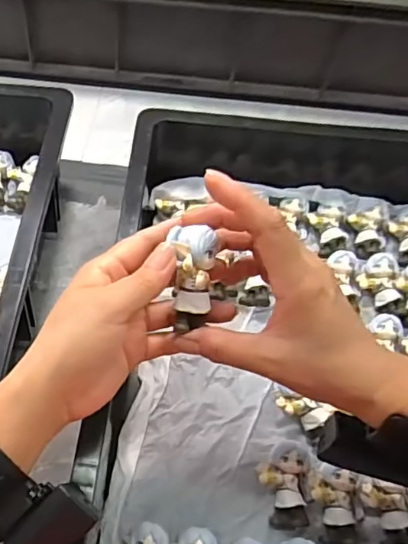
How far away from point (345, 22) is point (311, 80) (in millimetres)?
63

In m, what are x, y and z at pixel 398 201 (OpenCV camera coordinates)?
(0.177, -0.059, 0.574)

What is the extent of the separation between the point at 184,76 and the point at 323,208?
23.2 cm

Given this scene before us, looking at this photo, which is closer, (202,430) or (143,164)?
(202,430)

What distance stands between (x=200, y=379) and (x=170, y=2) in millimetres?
388

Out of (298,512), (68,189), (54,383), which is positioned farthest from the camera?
(68,189)

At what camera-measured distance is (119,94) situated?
65.3 centimetres

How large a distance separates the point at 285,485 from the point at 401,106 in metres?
0.446

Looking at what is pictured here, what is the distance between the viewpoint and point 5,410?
9.77 inches

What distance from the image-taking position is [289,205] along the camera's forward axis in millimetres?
539

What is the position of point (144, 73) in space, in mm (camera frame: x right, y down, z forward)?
(-73, -214, 644)

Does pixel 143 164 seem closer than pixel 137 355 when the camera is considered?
No

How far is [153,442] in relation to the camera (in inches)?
15.67

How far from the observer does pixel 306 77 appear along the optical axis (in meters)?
0.640

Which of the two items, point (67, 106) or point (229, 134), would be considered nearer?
point (67, 106)

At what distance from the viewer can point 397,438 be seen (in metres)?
0.312

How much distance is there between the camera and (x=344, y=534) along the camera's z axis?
36.9 centimetres

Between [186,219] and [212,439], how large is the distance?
17.9 cm

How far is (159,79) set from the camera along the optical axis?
64.9cm

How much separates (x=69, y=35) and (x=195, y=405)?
42.4 centimetres

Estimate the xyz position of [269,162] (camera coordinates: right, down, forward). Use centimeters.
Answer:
(5.8, -10.2, 58.0)

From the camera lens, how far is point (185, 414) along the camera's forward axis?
1.366 ft

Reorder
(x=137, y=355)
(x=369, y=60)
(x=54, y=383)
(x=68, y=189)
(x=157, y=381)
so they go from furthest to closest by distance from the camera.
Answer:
(x=369, y=60), (x=68, y=189), (x=157, y=381), (x=137, y=355), (x=54, y=383)
